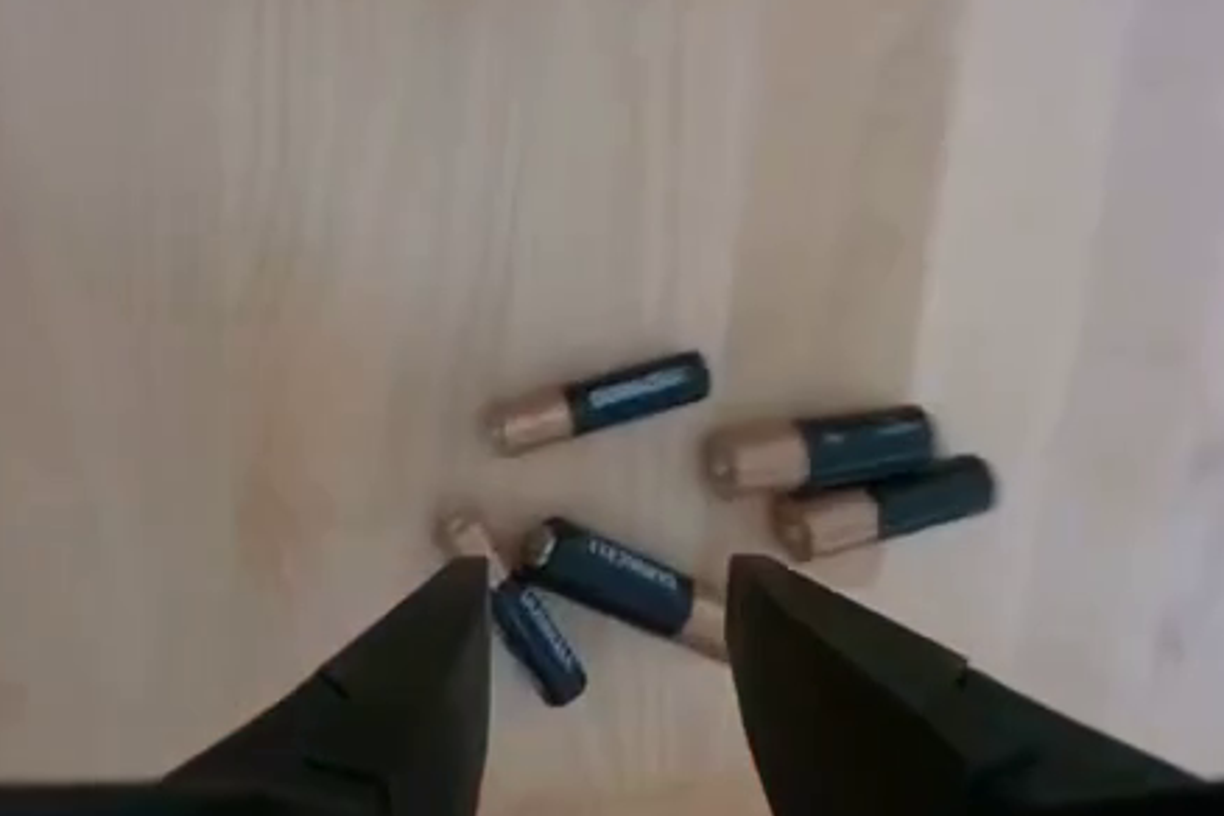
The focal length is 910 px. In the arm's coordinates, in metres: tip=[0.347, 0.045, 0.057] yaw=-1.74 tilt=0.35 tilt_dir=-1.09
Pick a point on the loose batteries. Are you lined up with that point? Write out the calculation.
Loose batteries: pixel (599, 401)
Spot straight below the gripper: (487, 483)
Error right in the picture ≈ 0.019 m
Error up in the picture ≈ 0.015 m
Picture right, in the arm's axes = (cos(yaw), sin(yaw)) = (cos(-1.74), sin(-1.74)) = (-0.168, -0.986)
Picture up, in the arm's axes = (-sin(yaw), cos(yaw)) = (0.986, -0.168)
Move = error right × picture right + error up × picture up = 0.019 × (-0.168, -0.986) + 0.015 × (0.986, -0.168) = (0.012, -0.021) m
Target = tip + move = (0.347, 0.045) + (0.012, -0.021) = (0.359, 0.024) m
Distance to move = √(0.012² + (-0.021)²) = 0.024 m
Lined up (within 0.02 m)? 0.024 ≥ 0.02, so no
